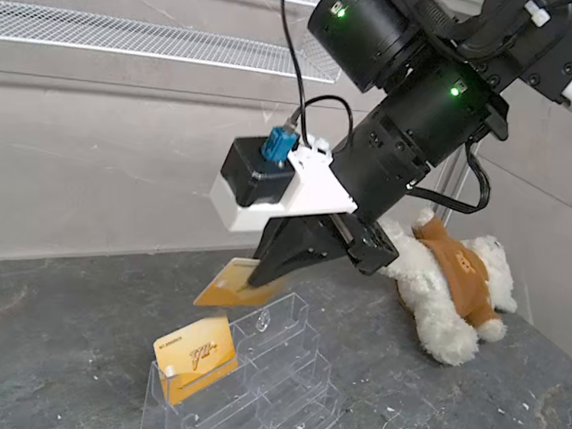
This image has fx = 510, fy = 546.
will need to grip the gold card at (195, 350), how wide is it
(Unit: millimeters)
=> Around 77 mm across.
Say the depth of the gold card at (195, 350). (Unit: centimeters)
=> Maybe 46.9 cm.
